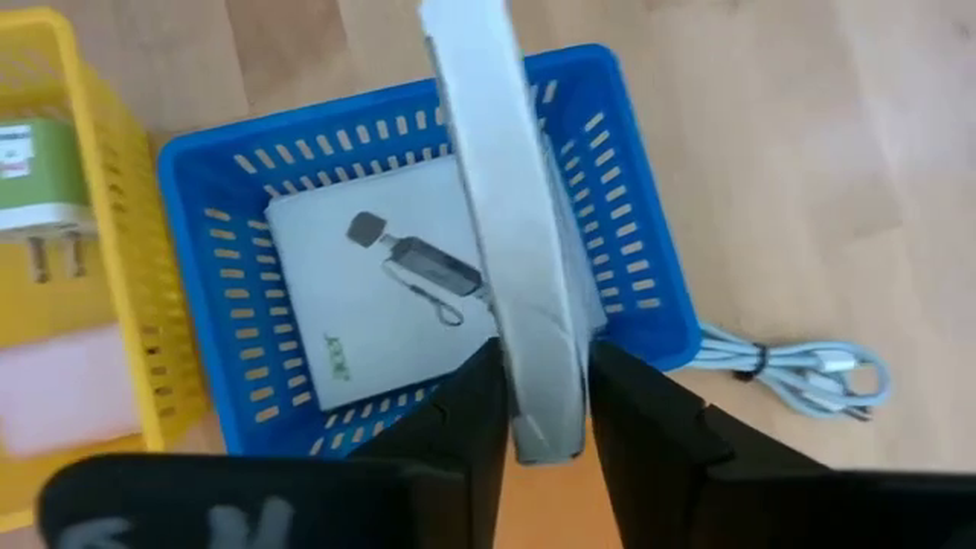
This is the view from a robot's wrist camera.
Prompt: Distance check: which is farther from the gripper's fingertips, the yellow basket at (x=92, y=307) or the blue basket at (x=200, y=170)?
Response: the yellow basket

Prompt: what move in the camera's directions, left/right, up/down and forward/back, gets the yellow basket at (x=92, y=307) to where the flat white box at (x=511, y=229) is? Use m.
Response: 0.162 m to the right; 0.020 m up; 0.108 m back

